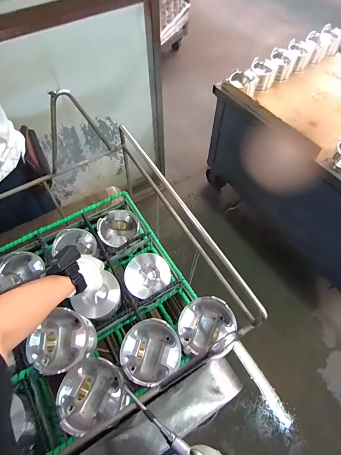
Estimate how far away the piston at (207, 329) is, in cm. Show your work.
Endpoints: (181, 347), (233, 312)
Actual size ≈ 12.8 cm
Size in the image = √((233 - 181)² + (347 - 312)²) = 63 px
Focal length ≈ 270 px
Depth = focal length · actual size / size in the image = 270 · 12.8 / 63 = 54.9 cm
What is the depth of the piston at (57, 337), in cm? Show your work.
Endpoints: (88, 319), (39, 372)
Actual size ≈ 14.5 cm
Size in the image = √((88 - 39)² + (372 - 319)²) = 72 px
Depth = focal length · actual size / size in the image = 270 · 14.5 / 72 = 54.4 cm
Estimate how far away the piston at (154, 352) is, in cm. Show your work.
Endpoints: (151, 318), (151, 387)
Actual size ≈ 13.7 cm
Size in the image = 387 - 318 = 69 px
Depth = focal length · actual size / size in the image = 270 · 13.7 / 69 = 53.6 cm
